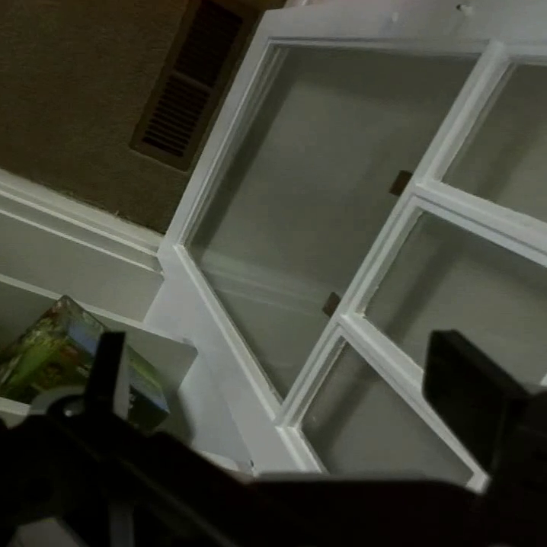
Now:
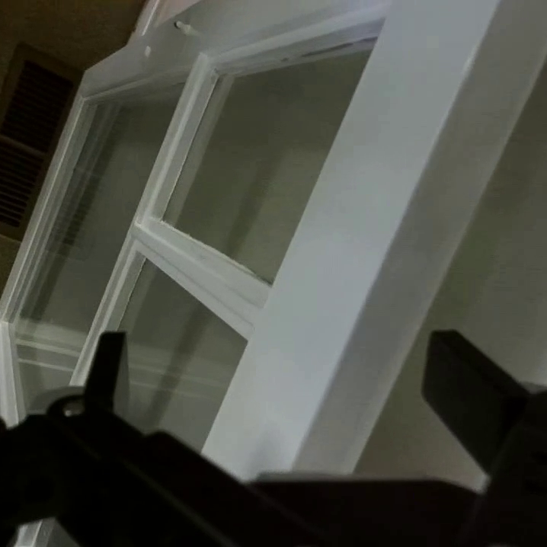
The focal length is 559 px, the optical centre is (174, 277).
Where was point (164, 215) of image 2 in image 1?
[443, 178]
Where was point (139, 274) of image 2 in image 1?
[413, 225]
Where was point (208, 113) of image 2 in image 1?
[497, 93]
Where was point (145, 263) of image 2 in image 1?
[420, 216]
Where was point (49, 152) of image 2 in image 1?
[217, 88]
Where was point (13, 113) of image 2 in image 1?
[186, 49]
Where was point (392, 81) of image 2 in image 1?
out of view
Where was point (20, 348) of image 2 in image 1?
[200, 270]
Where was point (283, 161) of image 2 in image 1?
out of view
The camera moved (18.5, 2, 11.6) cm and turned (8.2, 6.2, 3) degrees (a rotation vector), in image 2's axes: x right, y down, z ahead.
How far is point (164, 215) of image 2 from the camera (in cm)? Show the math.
Same point in image 1: (443, 178)
Lens distortion: small
Corrected for the turn = (443, 178) rotated by (-8.2, -6.2, -3) degrees = (365, 250)
Disparity in x = 365 - 164 = 201 px
Pixels from centre = 365 - 174 = 191 px
Depth = (focal length * move right - pixels from centre * move ahead) / disparity = (559 * 18.5 - 191 * 11.6) / 201 = (10341.5 - 2215.6) / 201 = 8125.9 / 201 = 40.4 cm
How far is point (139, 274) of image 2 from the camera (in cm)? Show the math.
Same point in image 1: (413, 225)
Lens distortion: small
Corrected for the turn = (413, 225) rotated by (-8.2, -6.2, -3) degrees = (343, 295)
Disparity in x = 343 - 139 = 204 px
Pixels from centre = 343 - 174 = 169 px
Depth = (focal length * move right - pixels from centre * move ahead) / disparity = (559 * 18.5 - 169 * 11.6) / 204 = (10341.5 - 1960.4) / 204 = 8381.1 / 204 = 41.1 cm
